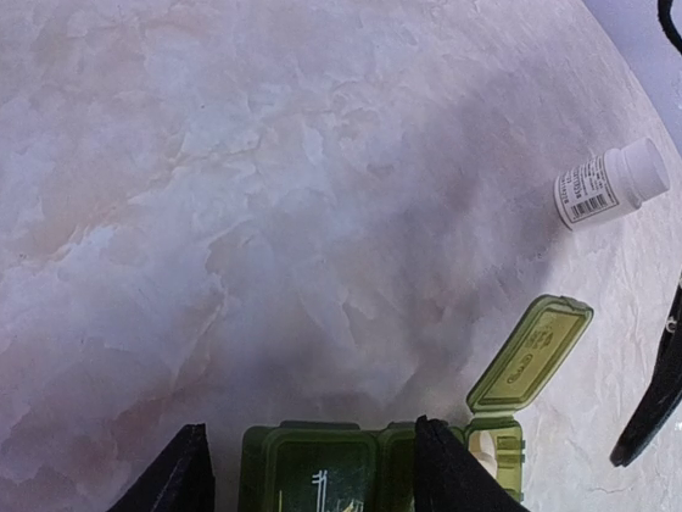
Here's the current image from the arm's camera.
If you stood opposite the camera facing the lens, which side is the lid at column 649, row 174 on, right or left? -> left
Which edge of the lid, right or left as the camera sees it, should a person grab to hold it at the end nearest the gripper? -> left
